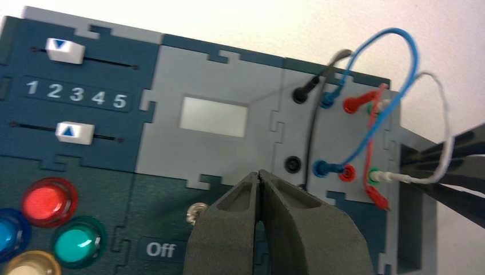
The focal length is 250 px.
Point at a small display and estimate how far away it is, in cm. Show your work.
Pixel: (213, 117)
Edge pixels: (180, 112), (246, 122)
Apparent size = √((246 − 180)² + (122 − 112)²) = 67 px
Real size ≈ 4.9 cm
Distance from the camera = focal length × real size / apparent size = 250 × 4.9 / 67 = 18.3 cm
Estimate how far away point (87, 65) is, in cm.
17.5
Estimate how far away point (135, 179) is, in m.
0.170
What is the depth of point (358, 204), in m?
0.192
